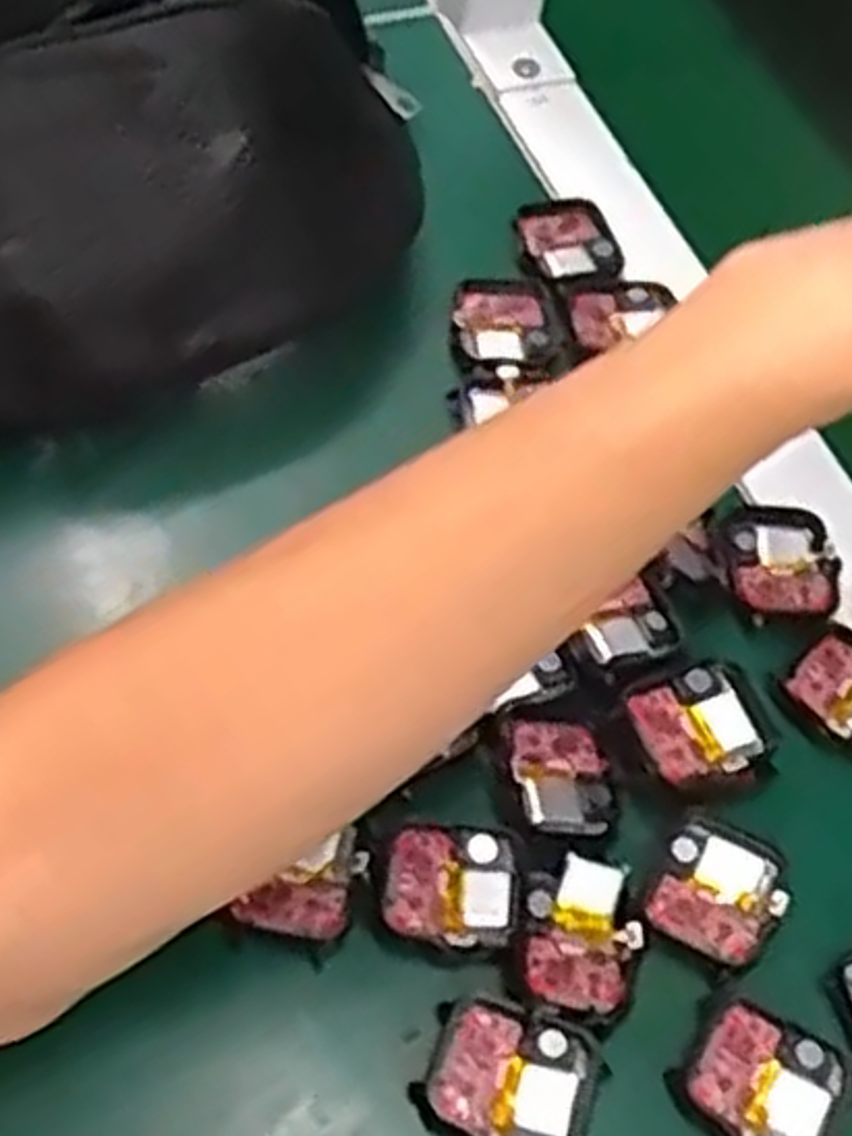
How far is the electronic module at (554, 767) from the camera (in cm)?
43.0
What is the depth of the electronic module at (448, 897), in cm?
40.9
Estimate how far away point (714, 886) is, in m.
0.42
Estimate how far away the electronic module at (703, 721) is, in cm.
44.0
